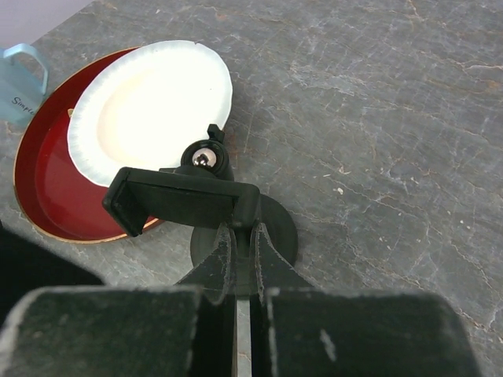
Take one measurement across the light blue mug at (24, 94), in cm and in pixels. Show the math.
Physical span: about 11.7 cm
Endpoints: (24, 43), (24, 125)
Span in pixels = 125 - 43 = 82 px
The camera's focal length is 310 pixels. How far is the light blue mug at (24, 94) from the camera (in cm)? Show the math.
Depth = focal length * physical span / span in pixels = 310 * 11.7 / 82 = 44.2 cm
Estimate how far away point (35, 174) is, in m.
0.428
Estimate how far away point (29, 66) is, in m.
0.537
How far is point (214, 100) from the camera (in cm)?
34.2
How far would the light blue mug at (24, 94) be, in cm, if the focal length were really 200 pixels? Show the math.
Depth = focal length * physical span / span in pixels = 200 * 11.7 / 82 = 28.5 cm
